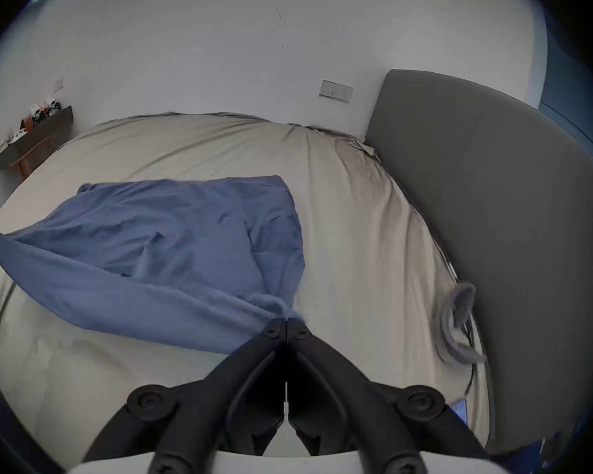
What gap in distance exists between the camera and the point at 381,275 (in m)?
0.371

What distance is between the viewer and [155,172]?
1.480ft

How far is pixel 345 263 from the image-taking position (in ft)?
1.224

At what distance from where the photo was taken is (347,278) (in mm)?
349

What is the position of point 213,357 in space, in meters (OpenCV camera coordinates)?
(-0.102, 0.151, 0.202)

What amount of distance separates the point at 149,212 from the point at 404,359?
1.754ft

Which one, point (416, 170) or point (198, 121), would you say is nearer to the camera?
point (416, 170)

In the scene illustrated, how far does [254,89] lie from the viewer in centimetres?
88.2

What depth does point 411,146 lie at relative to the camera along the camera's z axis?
0.645 meters

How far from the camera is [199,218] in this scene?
13.36 inches

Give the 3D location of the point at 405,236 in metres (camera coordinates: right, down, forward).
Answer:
(0.295, -0.003, 0.483)

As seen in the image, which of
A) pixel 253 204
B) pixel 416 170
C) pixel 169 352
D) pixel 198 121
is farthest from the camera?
pixel 198 121

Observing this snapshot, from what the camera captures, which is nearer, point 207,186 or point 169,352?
point 169,352

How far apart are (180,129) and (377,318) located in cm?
102.6

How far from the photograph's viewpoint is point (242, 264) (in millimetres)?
286

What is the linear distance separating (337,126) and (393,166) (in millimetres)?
487

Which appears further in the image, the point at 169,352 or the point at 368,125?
the point at 368,125

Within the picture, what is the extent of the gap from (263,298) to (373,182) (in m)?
0.613

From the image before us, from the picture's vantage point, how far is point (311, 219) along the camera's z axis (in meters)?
0.443

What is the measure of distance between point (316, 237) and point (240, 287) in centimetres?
20.2

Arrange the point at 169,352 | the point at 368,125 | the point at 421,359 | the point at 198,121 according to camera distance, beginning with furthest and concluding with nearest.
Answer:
the point at 368,125, the point at 198,121, the point at 421,359, the point at 169,352

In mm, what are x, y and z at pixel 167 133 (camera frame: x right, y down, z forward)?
(-561, -462, 665)

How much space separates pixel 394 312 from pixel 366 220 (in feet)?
0.831
